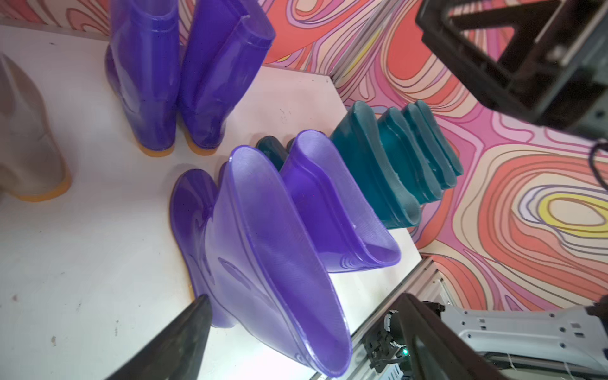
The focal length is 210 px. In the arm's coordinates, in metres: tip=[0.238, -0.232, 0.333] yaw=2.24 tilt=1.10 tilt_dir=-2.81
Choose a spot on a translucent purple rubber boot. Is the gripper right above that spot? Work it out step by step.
Translucent purple rubber boot: at (355, 244)
Spot straight below the gripper: (192, 317)
Error right in the picture ≈ 0.092 m
Error up in the picture ≈ 0.053 m
Picture right, in the arm's axes = (cos(yaw), sin(yaw)) = (cos(2.24), sin(2.24)) = (-0.620, 0.784)
Picture up, in the arm's axes = (-sin(yaw), cos(yaw)) = (-0.784, -0.620)
Move = error right × picture right + error up × picture up = 0.092 × (-0.620, 0.784) + 0.053 × (-0.784, -0.620) = (-0.099, 0.039) m
Goal = tip + move = (0.238, -0.232) + (-0.099, 0.039) = (0.139, -0.193) m
Distance to move = √((-0.099)² + 0.039²) = 0.106 m
Lined up (within 0.02 m)? 0.106 ≥ 0.02, so no
